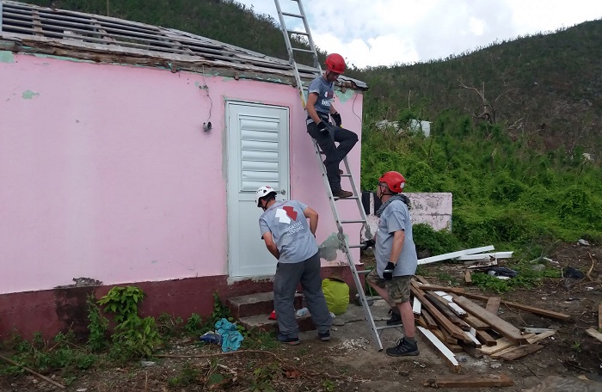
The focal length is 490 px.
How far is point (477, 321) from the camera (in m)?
6.027
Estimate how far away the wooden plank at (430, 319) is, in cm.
618.8
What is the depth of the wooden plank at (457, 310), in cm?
632.4
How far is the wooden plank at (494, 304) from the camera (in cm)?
706.4
